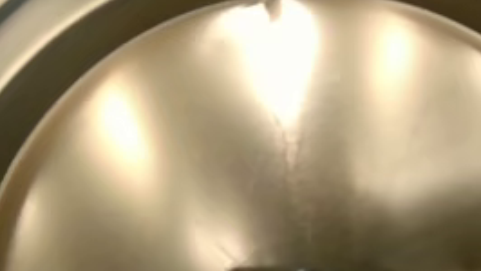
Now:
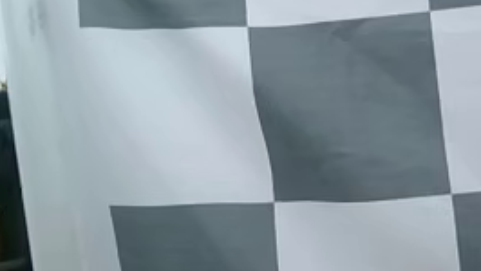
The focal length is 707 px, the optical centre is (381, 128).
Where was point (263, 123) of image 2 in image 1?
hidden
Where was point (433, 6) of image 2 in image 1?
out of view
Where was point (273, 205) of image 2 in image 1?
hidden
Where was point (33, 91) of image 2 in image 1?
hidden
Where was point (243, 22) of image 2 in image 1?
out of view
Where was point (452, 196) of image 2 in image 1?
out of view
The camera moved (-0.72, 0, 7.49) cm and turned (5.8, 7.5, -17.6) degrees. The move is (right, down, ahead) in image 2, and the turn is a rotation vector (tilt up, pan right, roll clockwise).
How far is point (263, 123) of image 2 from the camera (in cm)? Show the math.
Match in image 1: hidden, so can't triangulate
Estimated depth: about 60.6 cm
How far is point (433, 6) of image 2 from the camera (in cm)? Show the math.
Match in image 1: out of view, so can't triangulate
Estimated depth: about 60.2 cm
